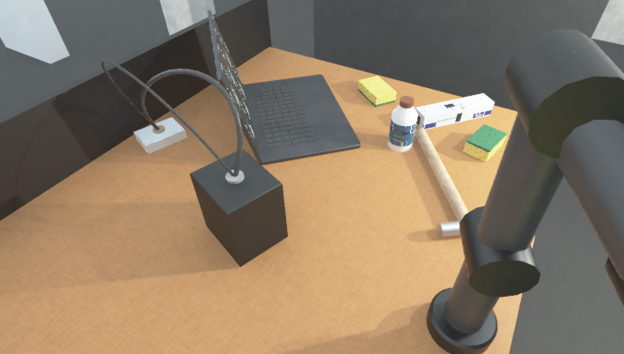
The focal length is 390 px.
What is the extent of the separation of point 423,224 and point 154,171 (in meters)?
0.58

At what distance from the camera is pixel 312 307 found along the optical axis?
0.60 metres

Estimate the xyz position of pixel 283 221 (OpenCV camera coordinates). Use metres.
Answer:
(-0.049, 0.077, 0.673)

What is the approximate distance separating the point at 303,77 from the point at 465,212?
626 mm

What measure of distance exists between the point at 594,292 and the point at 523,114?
1475mm

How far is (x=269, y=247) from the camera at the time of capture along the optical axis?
686 mm

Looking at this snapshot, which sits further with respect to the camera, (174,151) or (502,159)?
(174,151)

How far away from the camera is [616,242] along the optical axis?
0.920ft

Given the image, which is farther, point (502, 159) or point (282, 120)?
point (282, 120)

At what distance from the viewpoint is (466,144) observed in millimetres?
860

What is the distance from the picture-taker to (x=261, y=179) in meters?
0.62

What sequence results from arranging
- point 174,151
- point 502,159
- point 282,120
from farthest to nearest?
point 282,120 → point 174,151 → point 502,159

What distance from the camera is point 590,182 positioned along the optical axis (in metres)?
0.28

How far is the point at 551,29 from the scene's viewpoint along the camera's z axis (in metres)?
1.12

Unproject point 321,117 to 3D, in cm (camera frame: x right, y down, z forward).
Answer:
(2.4, -14.8, 96.9)

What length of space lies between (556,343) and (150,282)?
4.259 feet

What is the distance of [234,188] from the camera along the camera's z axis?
60.9 centimetres

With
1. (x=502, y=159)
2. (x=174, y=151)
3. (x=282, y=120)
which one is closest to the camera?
(x=502, y=159)

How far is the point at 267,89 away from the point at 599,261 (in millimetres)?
1441

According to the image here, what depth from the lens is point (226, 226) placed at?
1.986 feet

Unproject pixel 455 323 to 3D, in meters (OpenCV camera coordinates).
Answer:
(0.198, 0.203, 0.528)

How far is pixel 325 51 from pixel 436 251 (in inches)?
44.15
